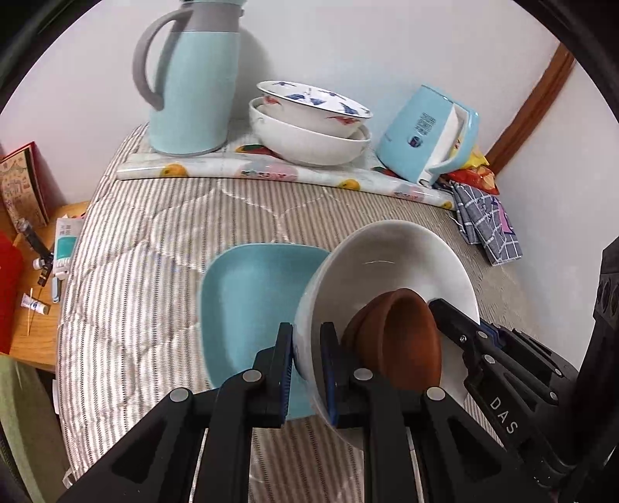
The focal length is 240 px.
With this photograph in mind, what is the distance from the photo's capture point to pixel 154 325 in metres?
0.175

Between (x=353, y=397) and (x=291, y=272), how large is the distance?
158mm

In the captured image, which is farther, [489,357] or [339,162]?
[339,162]

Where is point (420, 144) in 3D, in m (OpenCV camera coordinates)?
(0.212, -0.229, 0.358)

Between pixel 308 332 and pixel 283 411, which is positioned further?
pixel 308 332

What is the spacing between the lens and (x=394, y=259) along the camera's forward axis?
138mm

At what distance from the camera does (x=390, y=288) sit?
14.6cm

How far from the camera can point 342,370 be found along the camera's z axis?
0.265ft

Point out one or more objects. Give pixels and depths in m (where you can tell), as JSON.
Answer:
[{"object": "light blue square plate", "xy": [248, 298], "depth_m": 0.201}, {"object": "checked cloth", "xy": [488, 221]}, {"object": "light blue thermos jug", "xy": [194, 85], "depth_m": 0.199}, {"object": "white bowl", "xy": [391, 263], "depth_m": 0.139}, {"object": "small brown dish", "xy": [406, 341], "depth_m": 0.127}, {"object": "light blue kettle", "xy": [426, 136], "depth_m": 0.344}]

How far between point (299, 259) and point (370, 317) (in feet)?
0.392

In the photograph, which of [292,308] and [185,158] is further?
[185,158]

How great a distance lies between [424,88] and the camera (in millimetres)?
308

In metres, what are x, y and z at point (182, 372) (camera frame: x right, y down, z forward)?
(-0.102, 0.085, 0.165)

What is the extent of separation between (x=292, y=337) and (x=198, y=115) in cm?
29.8

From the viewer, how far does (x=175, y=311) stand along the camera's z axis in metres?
0.188

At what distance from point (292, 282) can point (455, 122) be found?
0.400m

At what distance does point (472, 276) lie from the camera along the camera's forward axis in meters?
0.359

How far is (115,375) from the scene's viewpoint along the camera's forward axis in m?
0.139
